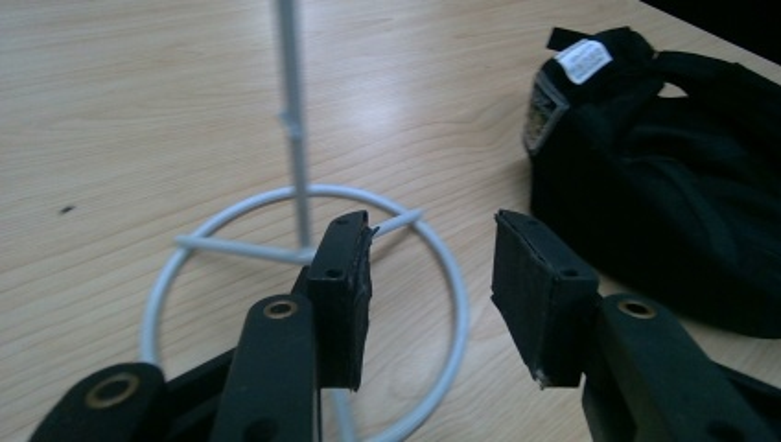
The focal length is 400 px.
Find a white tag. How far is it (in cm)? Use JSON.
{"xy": [584, 58], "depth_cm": 21.3}
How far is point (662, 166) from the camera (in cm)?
22.5
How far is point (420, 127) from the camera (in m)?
0.268
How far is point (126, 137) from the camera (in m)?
0.236
